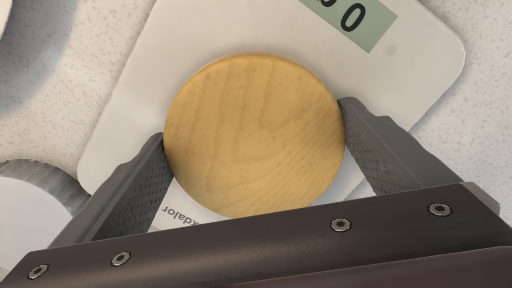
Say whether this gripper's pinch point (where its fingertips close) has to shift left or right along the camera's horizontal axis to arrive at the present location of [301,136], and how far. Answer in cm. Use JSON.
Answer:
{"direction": "right", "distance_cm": 2.5}

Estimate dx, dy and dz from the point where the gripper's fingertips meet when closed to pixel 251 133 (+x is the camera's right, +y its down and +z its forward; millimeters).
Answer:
(-1, 0, -20)

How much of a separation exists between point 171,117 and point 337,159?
9.2 cm

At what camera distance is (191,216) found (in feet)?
0.750

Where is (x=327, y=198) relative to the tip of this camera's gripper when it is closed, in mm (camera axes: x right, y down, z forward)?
(52, 45, 35)

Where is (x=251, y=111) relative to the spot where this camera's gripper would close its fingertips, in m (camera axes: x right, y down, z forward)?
(-0.001, -0.011, -0.025)

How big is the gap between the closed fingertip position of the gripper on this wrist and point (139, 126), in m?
0.075

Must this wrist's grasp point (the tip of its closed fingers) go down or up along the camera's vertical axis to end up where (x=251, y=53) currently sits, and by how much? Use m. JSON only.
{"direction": "up", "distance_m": 0.039}

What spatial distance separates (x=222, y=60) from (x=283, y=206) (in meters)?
0.091

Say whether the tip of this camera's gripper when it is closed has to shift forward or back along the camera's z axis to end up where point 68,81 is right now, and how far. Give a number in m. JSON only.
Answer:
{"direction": "forward", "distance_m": 0.020}

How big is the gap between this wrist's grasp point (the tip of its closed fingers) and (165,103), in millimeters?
59

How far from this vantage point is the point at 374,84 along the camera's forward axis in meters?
0.187

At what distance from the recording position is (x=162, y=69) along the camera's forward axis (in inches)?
7.25

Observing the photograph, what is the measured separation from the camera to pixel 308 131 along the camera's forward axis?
0.165m

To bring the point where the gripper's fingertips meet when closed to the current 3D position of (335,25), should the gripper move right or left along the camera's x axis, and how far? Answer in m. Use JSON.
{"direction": "right", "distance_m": 0.045}

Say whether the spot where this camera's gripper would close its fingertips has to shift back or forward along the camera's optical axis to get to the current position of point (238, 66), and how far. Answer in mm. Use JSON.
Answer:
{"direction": "back", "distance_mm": 35}

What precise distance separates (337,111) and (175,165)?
0.093 meters

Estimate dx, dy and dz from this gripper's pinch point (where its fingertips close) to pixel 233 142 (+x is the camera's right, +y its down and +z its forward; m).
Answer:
(-0.011, 0.005, -0.018)

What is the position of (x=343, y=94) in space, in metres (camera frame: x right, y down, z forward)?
(0.053, -0.030, 0.190)

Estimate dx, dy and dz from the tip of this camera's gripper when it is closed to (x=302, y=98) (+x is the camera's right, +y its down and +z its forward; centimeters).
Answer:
(2.5, -1.7, -2.9)
